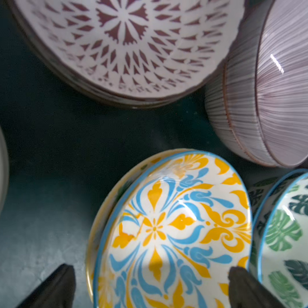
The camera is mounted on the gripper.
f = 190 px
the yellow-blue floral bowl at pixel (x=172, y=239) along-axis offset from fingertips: 6.1 cm
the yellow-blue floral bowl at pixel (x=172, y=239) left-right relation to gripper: Right
